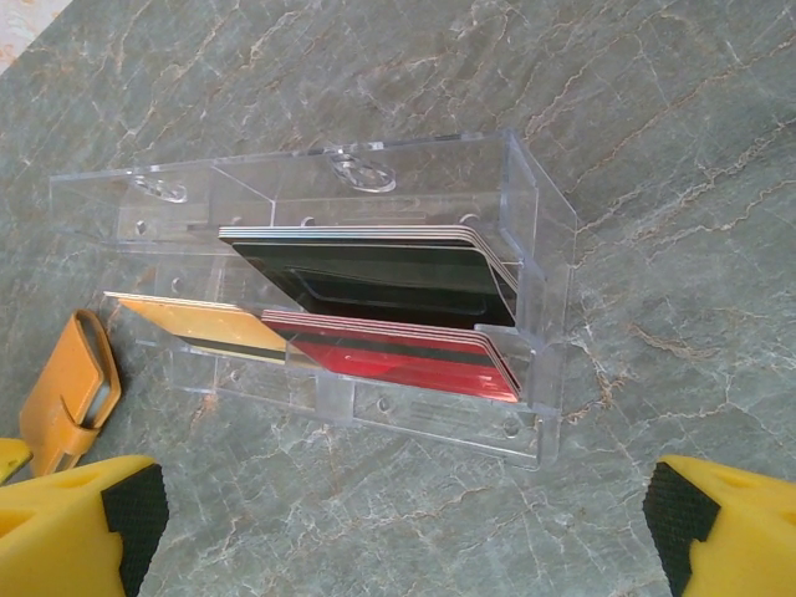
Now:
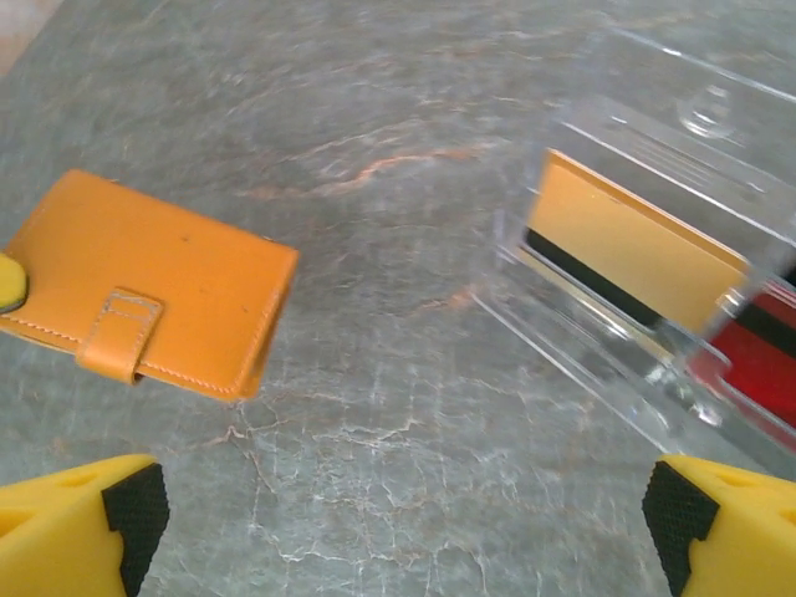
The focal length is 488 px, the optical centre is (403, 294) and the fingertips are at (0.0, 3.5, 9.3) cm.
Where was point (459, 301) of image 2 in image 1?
[211, 400]
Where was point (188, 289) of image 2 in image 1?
out of view
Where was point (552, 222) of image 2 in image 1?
[172, 327]
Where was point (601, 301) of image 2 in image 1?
[254, 356]
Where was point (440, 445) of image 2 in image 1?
[259, 527]
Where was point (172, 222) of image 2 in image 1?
out of view
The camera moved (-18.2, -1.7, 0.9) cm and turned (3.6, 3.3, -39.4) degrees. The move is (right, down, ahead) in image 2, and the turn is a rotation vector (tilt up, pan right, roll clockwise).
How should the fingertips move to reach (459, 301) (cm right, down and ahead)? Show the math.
Same point in image 1: (211, 400)
Lens distortion: small
Corrected for the turn = (211, 400) rotated by (-3.6, -3.3, 39.4) degrees = (143, 272)
Parallax in x = 143 - 459 = -316 px
Pixels from centre = 143 - 403 = -260 px
Depth = (focal length * move right - pixels from centre * move ahead) / parallax = (488 * (-18.2) - (-260) * 0.9) / (-316) = (-8881.6 - (-234)) / (-316) = -8647.6 / (-316) = 27.4 cm
Right of the camera = (x - centre x) * depth / focal length = (459 - 403) * 27.4 / 488 = 3.1 cm
Down from the camera = (y - centre y) * depth / focal length = (301 - 294) * 27.4 / 488 = 0.4 cm
Offset = (right, down, depth) - fingertips = (3.1, 0.4, 27.4) - (0.0, 3.5, 9.3) = (3.1, -3.1, 18.1) cm
Between the fingers? no
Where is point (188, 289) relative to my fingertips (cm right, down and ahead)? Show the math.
Same point in image 1: out of view, so can't triangulate
Depth: about 20.2 cm
Right of the camera = (x - centre x) * depth / focal length = (188 - 403) * 20.2 / 488 = -8.9 cm
Down from the camera = (y - centre y) * depth / focal length = (289 - 294) * 20.2 / 488 = -0.2 cm
Offset = (right, down, depth) - fingertips = (-8.9, -0.2, 20.2) - (0.0, 3.5, 9.3) = (-8.9, -3.7, 10.9) cm
Between the fingers? no
